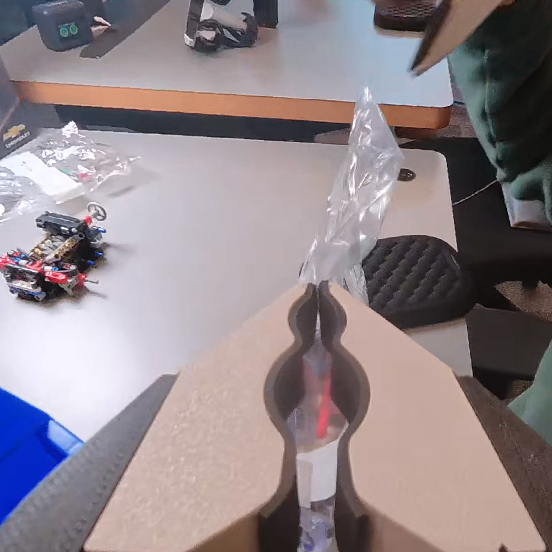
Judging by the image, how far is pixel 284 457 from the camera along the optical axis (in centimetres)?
7.5

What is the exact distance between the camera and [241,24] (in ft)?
2.908

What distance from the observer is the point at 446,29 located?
17.3cm

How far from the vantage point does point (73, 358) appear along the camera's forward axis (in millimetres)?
480

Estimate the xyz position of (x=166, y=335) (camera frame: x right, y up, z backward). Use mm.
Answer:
(-106, -64, -495)

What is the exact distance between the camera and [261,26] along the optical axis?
3.223 ft

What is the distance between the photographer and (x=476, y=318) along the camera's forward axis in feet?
1.843

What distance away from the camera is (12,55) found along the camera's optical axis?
35.42 inches

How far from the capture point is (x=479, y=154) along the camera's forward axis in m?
1.255

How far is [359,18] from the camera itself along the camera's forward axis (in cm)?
100.8
